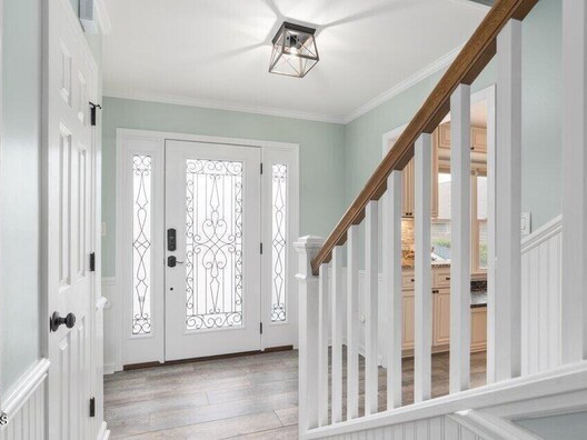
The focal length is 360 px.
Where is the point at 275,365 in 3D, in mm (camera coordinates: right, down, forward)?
(-174, 1324, 3275)

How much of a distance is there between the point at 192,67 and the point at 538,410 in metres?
2.89

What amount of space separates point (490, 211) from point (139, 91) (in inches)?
121

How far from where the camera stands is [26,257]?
3.25ft

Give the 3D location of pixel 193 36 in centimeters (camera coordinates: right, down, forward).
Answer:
(-66, -122, 235)

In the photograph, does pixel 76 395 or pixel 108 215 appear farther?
pixel 108 215

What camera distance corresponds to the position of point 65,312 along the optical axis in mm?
1337

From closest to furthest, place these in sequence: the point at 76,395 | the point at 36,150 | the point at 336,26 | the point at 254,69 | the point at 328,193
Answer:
the point at 36,150 < the point at 76,395 < the point at 336,26 < the point at 254,69 < the point at 328,193

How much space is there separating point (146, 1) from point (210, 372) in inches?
110

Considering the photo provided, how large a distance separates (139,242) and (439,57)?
290cm

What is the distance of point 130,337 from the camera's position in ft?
10.3

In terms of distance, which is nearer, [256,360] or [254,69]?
[254,69]

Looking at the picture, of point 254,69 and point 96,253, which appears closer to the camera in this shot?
point 96,253

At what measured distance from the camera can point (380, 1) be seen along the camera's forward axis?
207 centimetres

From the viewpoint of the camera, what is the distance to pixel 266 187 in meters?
3.66

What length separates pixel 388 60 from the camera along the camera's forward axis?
2776 millimetres

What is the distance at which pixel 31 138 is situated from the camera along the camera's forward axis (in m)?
1.03

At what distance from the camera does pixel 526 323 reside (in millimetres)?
1866

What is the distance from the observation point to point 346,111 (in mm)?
3867

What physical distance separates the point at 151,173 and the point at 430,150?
2.82 metres

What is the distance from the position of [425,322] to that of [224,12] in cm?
204

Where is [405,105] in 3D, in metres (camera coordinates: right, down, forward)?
(0.97, -1.01, 3.22)

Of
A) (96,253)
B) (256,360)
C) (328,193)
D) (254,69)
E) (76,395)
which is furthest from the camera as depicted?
(328,193)
